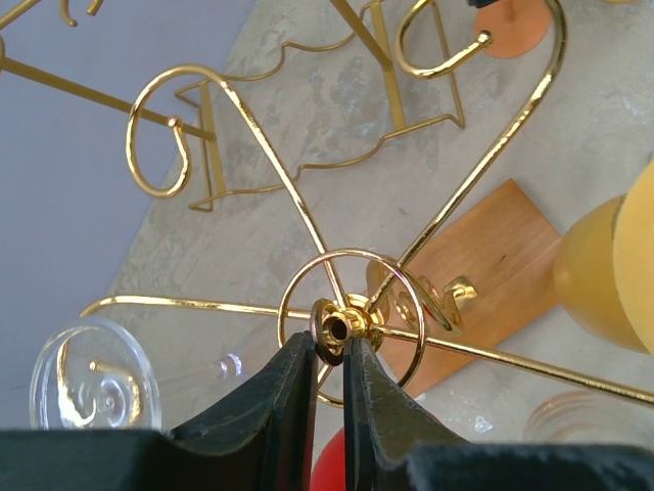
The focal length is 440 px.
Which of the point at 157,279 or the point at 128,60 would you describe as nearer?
the point at 128,60

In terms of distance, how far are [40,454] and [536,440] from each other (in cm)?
45.3

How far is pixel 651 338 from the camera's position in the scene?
0.346ft

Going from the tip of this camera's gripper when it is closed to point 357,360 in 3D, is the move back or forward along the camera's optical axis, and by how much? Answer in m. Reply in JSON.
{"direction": "back", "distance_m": 0.046}

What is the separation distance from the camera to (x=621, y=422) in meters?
0.37

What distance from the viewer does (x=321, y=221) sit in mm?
522

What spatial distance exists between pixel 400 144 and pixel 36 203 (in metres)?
0.42

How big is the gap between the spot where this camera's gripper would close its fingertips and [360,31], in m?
0.32

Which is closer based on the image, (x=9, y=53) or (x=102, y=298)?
(x=9, y=53)

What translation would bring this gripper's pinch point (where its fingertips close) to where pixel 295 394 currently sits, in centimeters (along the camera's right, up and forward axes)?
(-0.7, -0.4, -6.0)

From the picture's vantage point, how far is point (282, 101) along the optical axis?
558mm

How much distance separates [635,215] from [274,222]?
469 millimetres

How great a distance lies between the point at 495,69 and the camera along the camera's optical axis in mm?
446

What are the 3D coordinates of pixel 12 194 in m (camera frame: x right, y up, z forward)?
(-0.346, 0.056, 0.501)

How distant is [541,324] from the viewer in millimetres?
411

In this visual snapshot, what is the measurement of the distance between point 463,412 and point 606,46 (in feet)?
1.26

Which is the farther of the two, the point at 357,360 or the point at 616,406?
the point at 616,406

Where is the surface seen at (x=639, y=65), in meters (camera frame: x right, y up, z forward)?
(0.290, 0.167, 0.388)

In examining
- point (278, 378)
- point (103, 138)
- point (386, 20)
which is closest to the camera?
point (278, 378)

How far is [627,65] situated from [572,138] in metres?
0.08

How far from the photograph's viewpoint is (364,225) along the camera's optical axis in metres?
0.50

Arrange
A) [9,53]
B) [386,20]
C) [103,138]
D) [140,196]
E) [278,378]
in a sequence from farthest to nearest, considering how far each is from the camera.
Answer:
[140,196]
[103,138]
[386,20]
[9,53]
[278,378]

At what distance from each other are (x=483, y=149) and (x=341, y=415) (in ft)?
1.39

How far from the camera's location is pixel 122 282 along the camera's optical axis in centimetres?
65.9

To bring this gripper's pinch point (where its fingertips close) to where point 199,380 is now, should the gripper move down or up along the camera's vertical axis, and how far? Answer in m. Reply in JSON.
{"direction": "down", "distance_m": 0.151}

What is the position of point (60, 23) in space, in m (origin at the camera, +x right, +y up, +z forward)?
(-0.263, 0.220, 0.448)

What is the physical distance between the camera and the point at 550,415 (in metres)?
0.40
